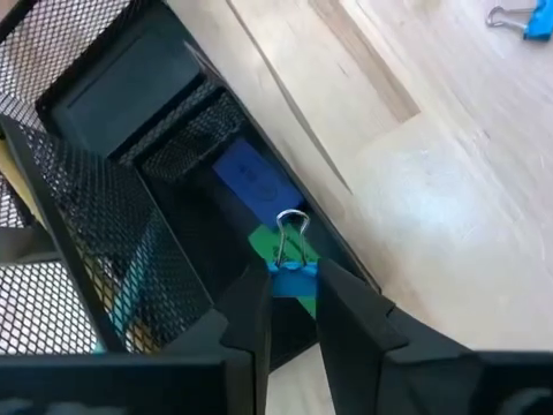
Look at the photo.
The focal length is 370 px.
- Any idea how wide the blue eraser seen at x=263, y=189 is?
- around 2.1 centimeters
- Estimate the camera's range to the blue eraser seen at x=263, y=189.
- around 17.2 centimeters
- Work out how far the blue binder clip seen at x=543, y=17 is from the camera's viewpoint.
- around 15.3 centimeters
